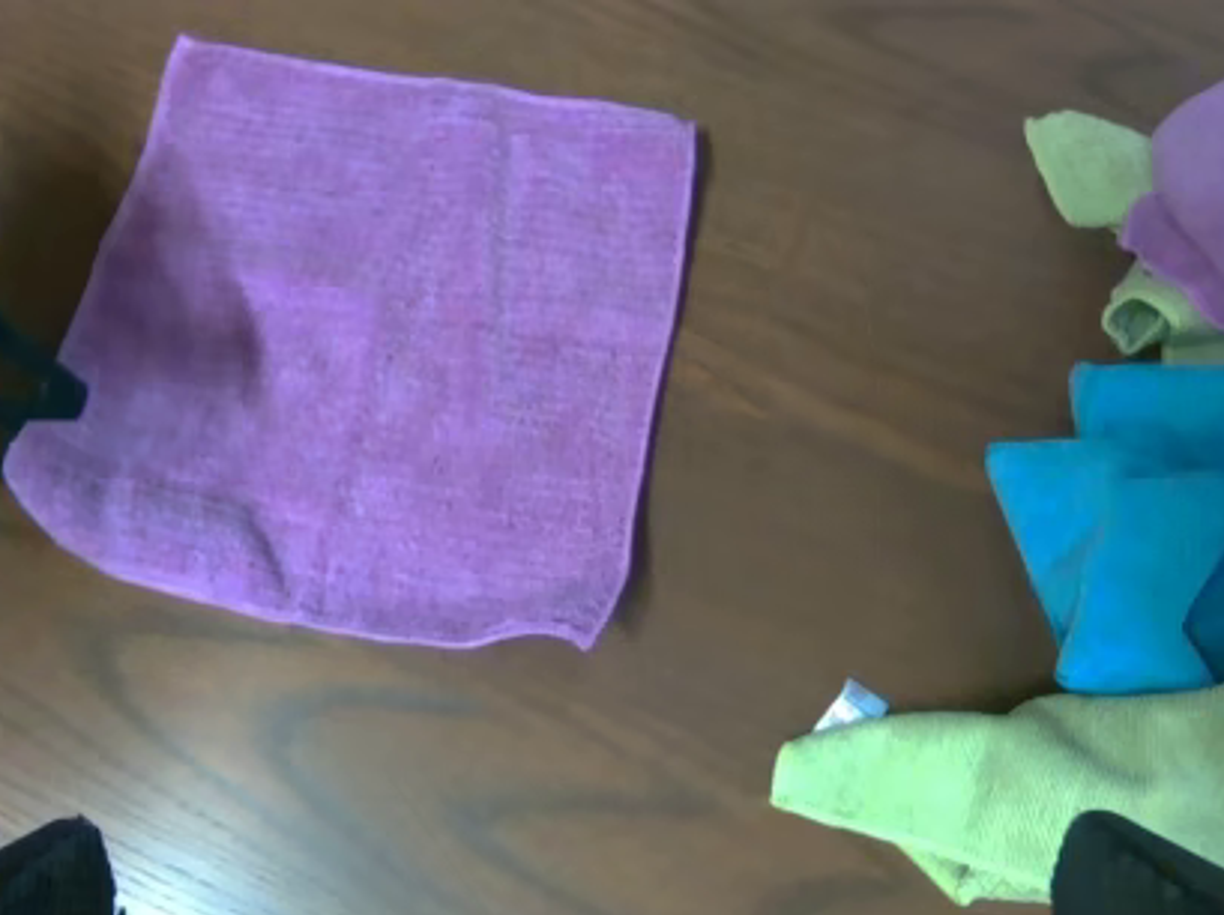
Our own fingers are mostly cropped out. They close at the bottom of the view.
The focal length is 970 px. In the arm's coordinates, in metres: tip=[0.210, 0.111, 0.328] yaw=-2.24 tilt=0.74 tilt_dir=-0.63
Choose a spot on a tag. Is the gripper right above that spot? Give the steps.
Tag: at (860, 704)
Going straight down, the gripper lands at: (593, 853)
Error right in the picture ≈ 0.119 m
Error up in the picture ≈ 0.064 m
Picture right, in the arm's axes = (cos(yaw), sin(yaw)) = (cos(-2.24), sin(-2.24)) = (-0.620, -0.784)
Picture up, in the arm's axes = (-sin(yaw), cos(yaw)) = (0.784, -0.620)
Move = error right * picture right + error up * picture up = 0.119 * (-0.620, -0.784) + 0.064 * (0.784, -0.620) = (-0.024, -0.133) m
New position = tip + move = (0.210, 0.111) + (-0.024, -0.133) = (0.186, -0.022) m
Distance to move = sqrt((-0.024)^2 + (-0.133)^2) = 0.135 m
Lined up (within 0.02 m)? 0.135 >= 0.02, so no
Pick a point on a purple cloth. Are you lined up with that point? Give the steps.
Purple cloth: at (369, 342)
Going straight down, the gripper lands at: (593, 853)
Error right in the picture ≈ -0.113 m
Error up in the picture ≈ 0.242 m
Picture right, in the arm's axes = (cos(yaw), sin(yaw)) = (cos(-2.24), sin(-2.24)) = (-0.620, -0.784)
Picture up, in the arm's axes = (-sin(yaw), cos(yaw)) = (0.784, -0.620)
Move = error right * picture right + error up * picture up = -0.113 * (-0.620, -0.784) + 0.242 * (0.784, -0.620) = (0.260, -0.061) m
New position = tip + move = (0.210, 0.111) + (0.260, -0.061) = (0.470, 0.050) m
Distance to move = sqrt(0.260^2 + (-0.061)^2) = 0.267 m
Lined up (within 0.02 m)? 0.267 >= 0.02, so no
